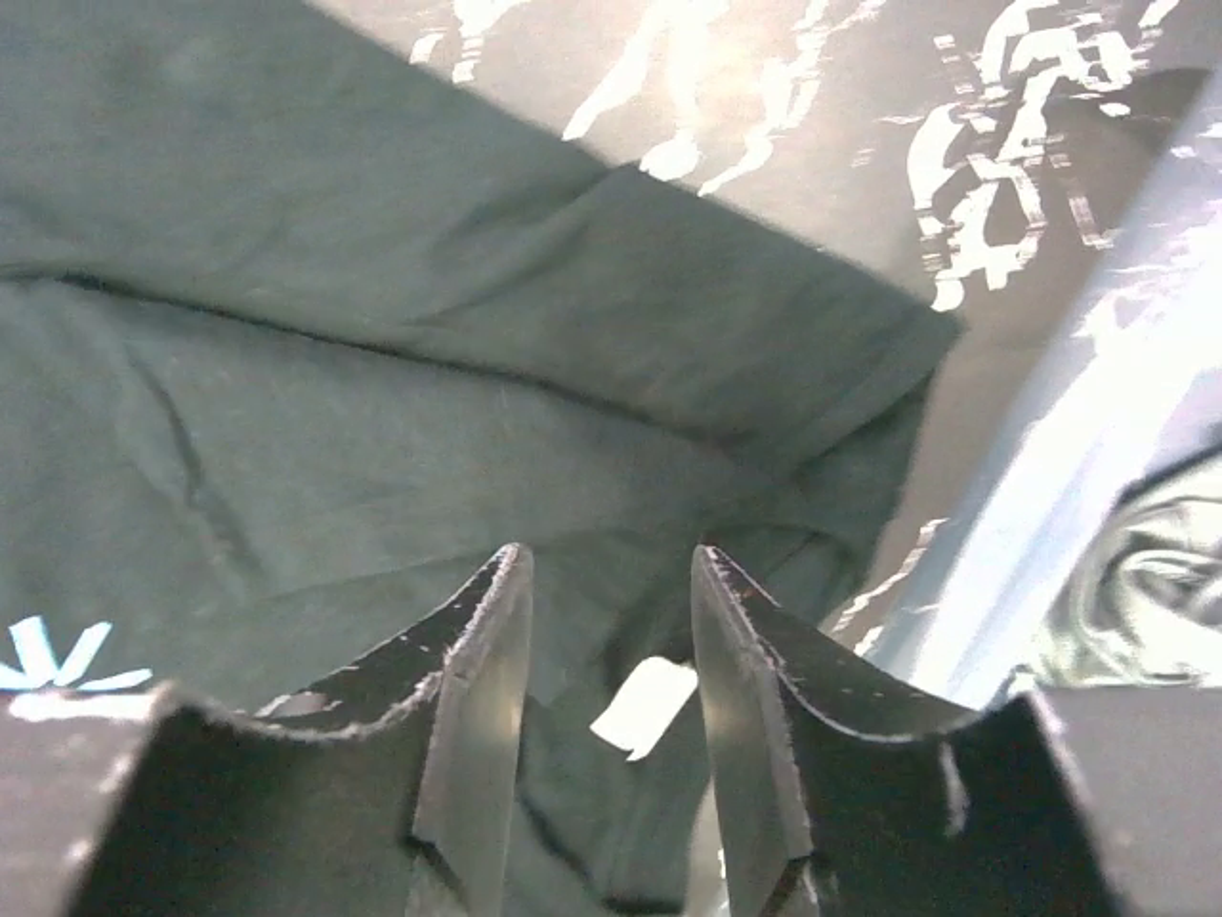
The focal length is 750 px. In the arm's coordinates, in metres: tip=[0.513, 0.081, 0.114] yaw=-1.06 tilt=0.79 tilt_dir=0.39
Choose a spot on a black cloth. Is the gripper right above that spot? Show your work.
Black cloth: pixel (346, 333)
Where the gripper would land: (578, 499)
Gap right in the image: about -0.072 m
Gap up in the image: about 0.053 m
Image right, in the arm's axes = (cos(yaw), sin(yaw)) = (cos(-1.06), sin(-1.06)) = (0.489, -0.872)
Image up, in the arm's axes = (-sin(yaw), cos(yaw)) = (0.872, 0.489)
Move = gap right * image right + gap up * image up = -0.072 * (0.489, -0.872) + 0.053 * (0.872, 0.489) = (0.011, 0.089) m
New position = tip + move = (0.513, 0.081) + (0.011, 0.089) = (0.524, 0.170) m
Length of the move = sqrt(0.011^2 + 0.089^2) = 0.090 m
Lined up (within 0.02 m)? 0.090 >= 0.02, so no
